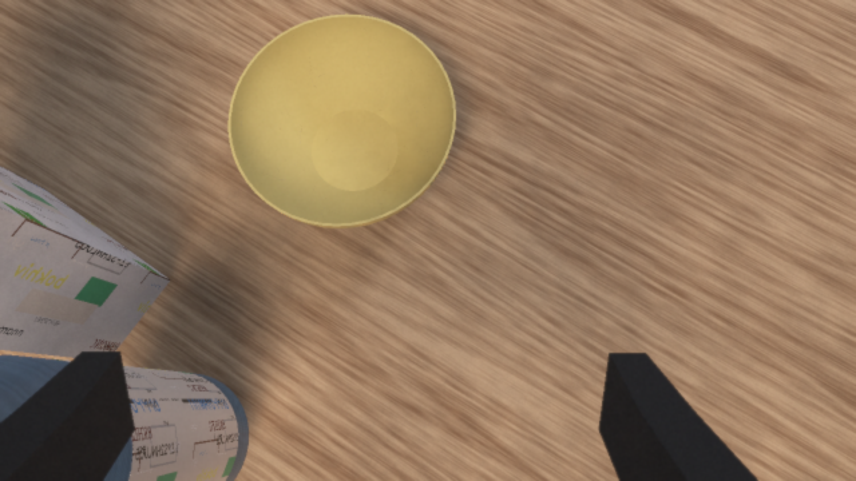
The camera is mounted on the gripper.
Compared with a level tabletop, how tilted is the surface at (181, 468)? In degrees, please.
Approximately 90 deg
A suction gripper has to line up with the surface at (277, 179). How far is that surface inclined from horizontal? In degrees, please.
Approximately 51 deg
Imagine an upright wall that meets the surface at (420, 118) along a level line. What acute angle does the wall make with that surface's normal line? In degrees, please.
Approximately 46 deg
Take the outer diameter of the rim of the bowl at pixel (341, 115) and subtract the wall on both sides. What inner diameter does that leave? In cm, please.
Approximately 9.6 cm
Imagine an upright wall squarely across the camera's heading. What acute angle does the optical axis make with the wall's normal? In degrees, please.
Approximately 76 deg
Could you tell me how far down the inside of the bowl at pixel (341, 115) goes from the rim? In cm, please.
Approximately 3.9 cm
